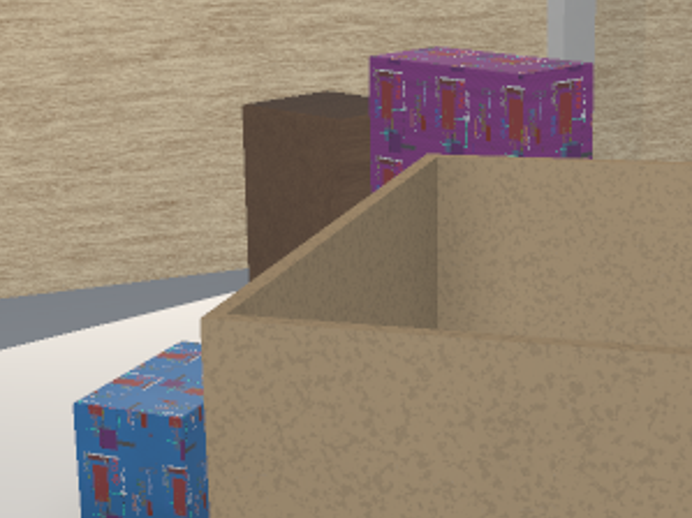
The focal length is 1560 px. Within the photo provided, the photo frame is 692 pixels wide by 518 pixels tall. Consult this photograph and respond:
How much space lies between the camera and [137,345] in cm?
123.0

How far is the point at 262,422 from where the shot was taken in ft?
1.760

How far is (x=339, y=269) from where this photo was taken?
65.7cm

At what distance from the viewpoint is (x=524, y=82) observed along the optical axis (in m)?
0.986

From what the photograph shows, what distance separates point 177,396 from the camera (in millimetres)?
892

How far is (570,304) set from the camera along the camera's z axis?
799 millimetres

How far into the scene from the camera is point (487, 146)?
1.020m
